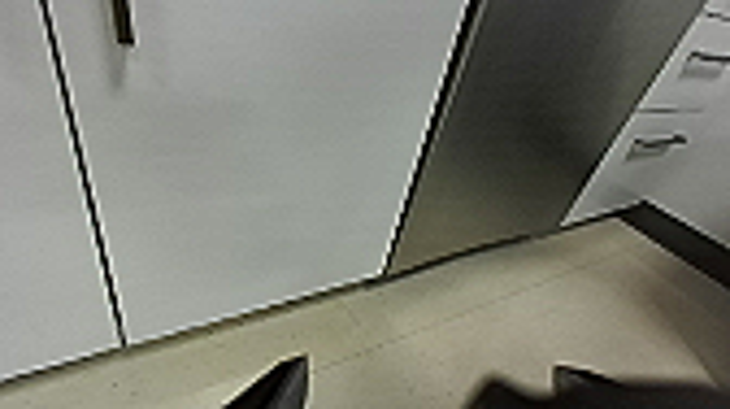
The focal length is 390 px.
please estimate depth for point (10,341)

51 centimetres

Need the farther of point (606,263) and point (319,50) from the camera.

Point (606,263)

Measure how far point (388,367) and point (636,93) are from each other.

83 centimetres

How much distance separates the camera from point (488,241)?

101 centimetres

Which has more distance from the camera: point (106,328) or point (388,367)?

Point (388,367)

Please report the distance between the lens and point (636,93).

91 centimetres

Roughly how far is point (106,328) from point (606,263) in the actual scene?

130 centimetres

